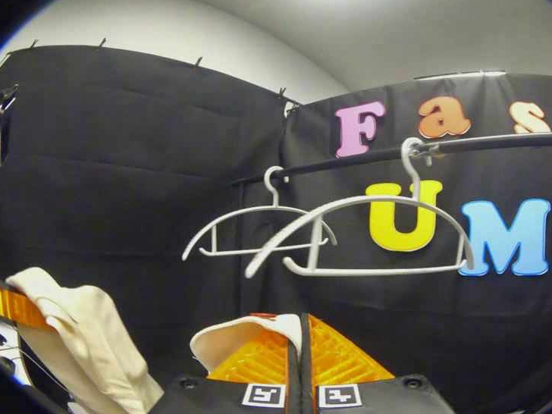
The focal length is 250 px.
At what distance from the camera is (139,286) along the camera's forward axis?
0.887 m

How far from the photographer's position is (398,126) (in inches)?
36.59

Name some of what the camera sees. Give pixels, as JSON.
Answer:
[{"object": "cloth", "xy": [94, 348]}, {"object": "black rail", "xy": [519, 139]}]

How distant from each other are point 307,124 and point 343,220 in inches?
25.43

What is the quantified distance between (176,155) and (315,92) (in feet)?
7.548

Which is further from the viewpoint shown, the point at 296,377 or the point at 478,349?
the point at 478,349

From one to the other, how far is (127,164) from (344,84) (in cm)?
295.5

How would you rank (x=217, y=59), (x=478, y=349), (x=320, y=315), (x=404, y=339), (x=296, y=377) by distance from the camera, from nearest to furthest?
(x=296, y=377), (x=478, y=349), (x=404, y=339), (x=320, y=315), (x=217, y=59)

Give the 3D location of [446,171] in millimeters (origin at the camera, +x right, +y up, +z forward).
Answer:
(643, 160, 756)

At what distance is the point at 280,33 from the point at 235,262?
276.7 centimetres

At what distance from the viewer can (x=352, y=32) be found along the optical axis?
1800 millimetres

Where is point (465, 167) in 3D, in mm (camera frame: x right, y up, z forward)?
(703, 179, 701)

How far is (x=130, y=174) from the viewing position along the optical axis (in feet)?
2.919

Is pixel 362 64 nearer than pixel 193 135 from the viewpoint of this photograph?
No

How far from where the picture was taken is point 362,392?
0.191ft

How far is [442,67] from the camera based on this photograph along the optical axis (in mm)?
1680

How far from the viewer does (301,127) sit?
131.1cm

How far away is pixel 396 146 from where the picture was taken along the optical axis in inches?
36.49
